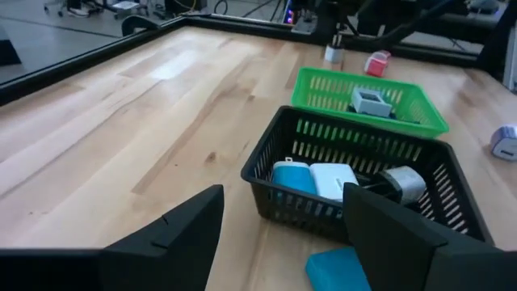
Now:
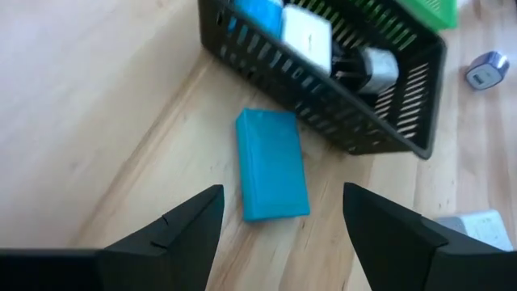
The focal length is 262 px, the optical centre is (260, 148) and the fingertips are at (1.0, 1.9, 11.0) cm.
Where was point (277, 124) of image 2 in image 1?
[340, 259]
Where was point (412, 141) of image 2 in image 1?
[470, 236]
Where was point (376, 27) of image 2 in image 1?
[385, 152]
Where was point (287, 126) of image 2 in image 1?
[349, 258]
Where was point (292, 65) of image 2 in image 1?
[333, 210]
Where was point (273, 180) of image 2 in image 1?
out of view
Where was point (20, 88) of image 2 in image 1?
out of view
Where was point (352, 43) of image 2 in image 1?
[373, 170]
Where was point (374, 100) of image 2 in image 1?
[418, 207]
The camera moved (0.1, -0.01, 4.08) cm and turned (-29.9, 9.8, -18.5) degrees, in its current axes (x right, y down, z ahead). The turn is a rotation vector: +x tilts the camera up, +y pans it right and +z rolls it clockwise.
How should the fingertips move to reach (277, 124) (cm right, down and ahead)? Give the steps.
Match in image 1: (340, 259)
Lens distortion: small
Corrected for the turn = (340, 259) rotated by (29.9, -9.8, 18.5) degrees = (274, 127)
Disparity in x = 274 - 277 = -3 px, too small to triangulate
Depth by eye ~ 15.3 cm
Right of the camera = (x - centre x) * depth / focal length = (277 - 260) * 15.3 / 262 = 1.0 cm
Down from the camera = (y - centre y) * depth / focal length = (124 - 148) * 15.3 / 262 = -1.4 cm
From the fingertips = (right, down, depth) - fingertips = (1.0, -1.4, 15.3) - (1.0, 1.9, 11.0) = (0.0, -3.3, 4.3) cm
Would closing now pinch that exact spot? no
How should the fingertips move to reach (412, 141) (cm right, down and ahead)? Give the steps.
Match in image 1: (470, 236)
Lens distortion: small
Corrected for the turn = (470, 236) rotated by (29.9, -9.8, 18.5) degrees = (381, 141)
Disparity in x = 381 - 412 = -31 px
Pixels from centre = 381 - 260 = 121 px
Depth = (focal length * move right - pixels from centre * move ahead) / disparity = (262 * 0.1 - 121 * 4.08) / (-31) = (26.2 - 493.68) / (-31) = -467.48 / (-31) = 15.1 cm
Right of the camera = (x - centre x) * depth / focal length = (412 - 260) * 15.1 / 262 = 8.8 cm
Down from the camera = (y - centre y) * depth / focal length = (141 - 148) * 15.1 / 262 = -0.4 cm
From the fingertips = (right, down, depth) - fingertips = (8.8, -0.4, 15.1) - (1.0, 1.9, 11.0) = (7.8, -2.3, 4.1) cm
Would closing now pinch that exact spot? no
